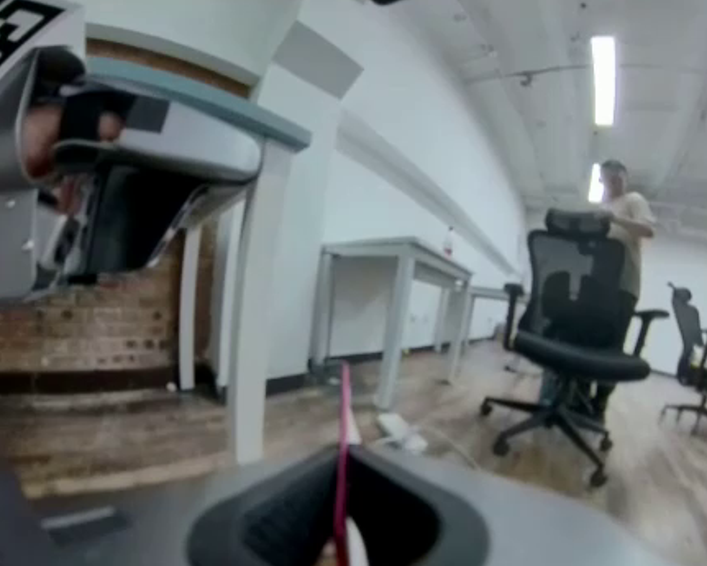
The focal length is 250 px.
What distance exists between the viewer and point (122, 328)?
712mm

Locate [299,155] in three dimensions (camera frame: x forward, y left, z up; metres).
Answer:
(1.035, 0.230, 0.566)

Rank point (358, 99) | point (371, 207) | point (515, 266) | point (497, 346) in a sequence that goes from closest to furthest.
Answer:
point (358, 99), point (371, 207), point (497, 346), point (515, 266)

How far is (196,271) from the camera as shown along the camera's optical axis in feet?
2.964

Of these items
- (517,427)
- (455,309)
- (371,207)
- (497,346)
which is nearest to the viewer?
(517,427)

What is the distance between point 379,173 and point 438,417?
5.174 ft

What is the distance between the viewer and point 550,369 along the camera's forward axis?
0.669 m

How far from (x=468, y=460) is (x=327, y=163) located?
1354 millimetres

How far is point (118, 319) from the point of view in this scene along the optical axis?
27.72 inches

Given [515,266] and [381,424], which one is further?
[515,266]

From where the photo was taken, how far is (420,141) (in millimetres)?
1815

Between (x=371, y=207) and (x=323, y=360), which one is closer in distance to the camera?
(x=323, y=360)

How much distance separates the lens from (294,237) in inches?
41.21

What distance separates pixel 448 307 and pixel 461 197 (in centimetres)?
121.4

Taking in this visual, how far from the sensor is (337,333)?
153.7 cm

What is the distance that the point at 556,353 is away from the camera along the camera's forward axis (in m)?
0.652

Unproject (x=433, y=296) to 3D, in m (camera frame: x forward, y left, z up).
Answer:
(2.480, -0.822, -0.122)

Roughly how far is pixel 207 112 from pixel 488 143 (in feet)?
12.366

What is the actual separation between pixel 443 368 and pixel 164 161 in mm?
2149

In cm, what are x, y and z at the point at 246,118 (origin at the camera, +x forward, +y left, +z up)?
(29.4, 13.9, 22.6)

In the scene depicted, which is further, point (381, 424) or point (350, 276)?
point (350, 276)

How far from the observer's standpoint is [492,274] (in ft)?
12.939

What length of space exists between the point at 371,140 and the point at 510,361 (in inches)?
105.65
